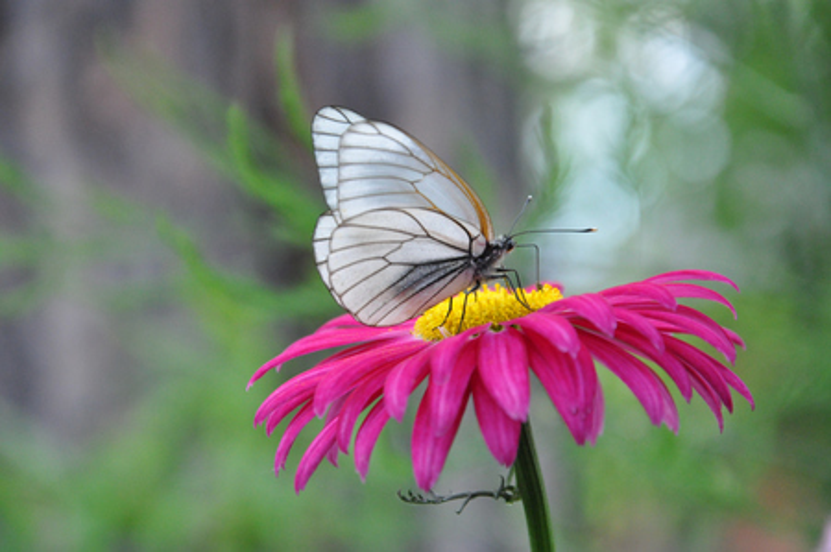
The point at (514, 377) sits 102 mm from the camera.
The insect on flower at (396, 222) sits 141 mm from the camera.
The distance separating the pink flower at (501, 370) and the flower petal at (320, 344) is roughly 35 mm.
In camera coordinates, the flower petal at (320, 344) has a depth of 131 mm.
